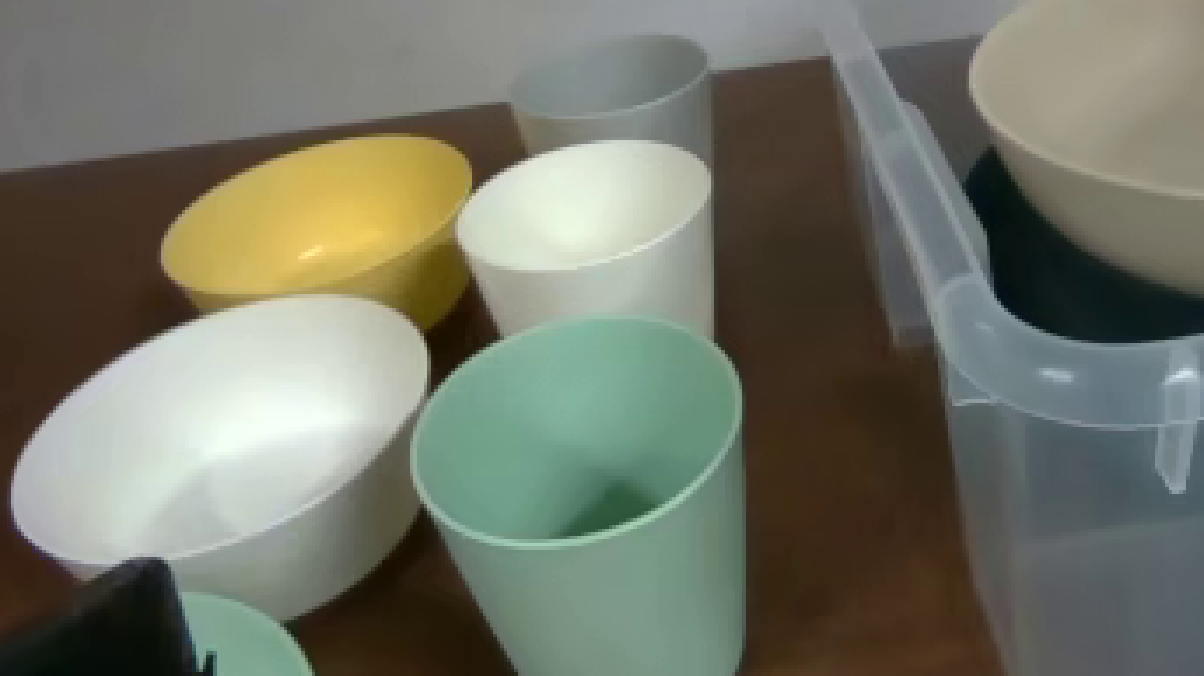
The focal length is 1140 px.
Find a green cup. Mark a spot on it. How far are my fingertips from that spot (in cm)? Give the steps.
Where the fingertips would meet: pixel (739, 615), depth ≈ 9.5 cm
Green cup: pixel (579, 471), depth ≈ 29.8 cm
Ahead = object depth - fingertip depth = 29.8 - 9.5 = 20.3 cm
Right of the fingertips ≈ -4.4 cm
Down from the fingertips ≈ 3.4 cm
Distance = sqrt(ahead^2 + right^2 + down^2) = sqrt(20.3^2 + (-4.4)^2 + 3.4^2) = 21.0 cm
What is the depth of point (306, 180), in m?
0.481
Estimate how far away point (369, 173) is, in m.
0.482
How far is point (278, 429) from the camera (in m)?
0.380
